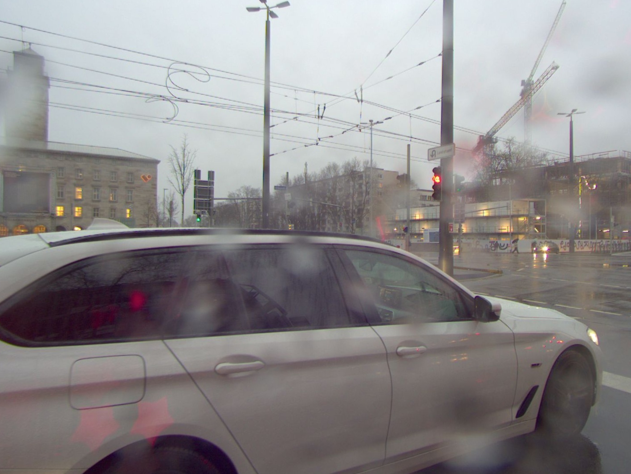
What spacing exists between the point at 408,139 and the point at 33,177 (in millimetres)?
46050

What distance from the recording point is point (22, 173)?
151ft

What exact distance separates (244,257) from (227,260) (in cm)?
8

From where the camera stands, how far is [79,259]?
1.79 metres

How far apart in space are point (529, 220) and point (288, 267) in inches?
3241

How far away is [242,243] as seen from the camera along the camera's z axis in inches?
86.8

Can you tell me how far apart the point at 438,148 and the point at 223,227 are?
44.6 feet

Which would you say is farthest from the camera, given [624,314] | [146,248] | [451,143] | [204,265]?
[451,143]

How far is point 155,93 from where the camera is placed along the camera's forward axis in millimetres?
2034

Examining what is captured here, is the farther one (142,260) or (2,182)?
(2,182)

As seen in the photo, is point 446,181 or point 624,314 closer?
point 624,314

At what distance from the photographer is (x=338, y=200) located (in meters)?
53.3

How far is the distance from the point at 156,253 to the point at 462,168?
1391 centimetres

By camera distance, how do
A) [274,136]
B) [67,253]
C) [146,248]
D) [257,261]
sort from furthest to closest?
[274,136] > [257,261] > [146,248] > [67,253]

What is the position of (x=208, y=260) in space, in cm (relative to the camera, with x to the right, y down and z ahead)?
(-52, 11, 210)

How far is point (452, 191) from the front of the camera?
14.9 m

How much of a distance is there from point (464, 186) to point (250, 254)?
13.5m

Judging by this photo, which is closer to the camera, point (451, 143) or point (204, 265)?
point (204, 265)

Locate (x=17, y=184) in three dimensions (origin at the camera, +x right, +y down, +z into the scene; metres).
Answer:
(-31.52, -5.30, 45.94)

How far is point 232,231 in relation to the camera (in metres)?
2.24

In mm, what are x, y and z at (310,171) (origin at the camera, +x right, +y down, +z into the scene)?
(-260, -3356, 23433)

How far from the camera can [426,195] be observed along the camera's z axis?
49.3 ft

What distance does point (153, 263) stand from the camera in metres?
1.99
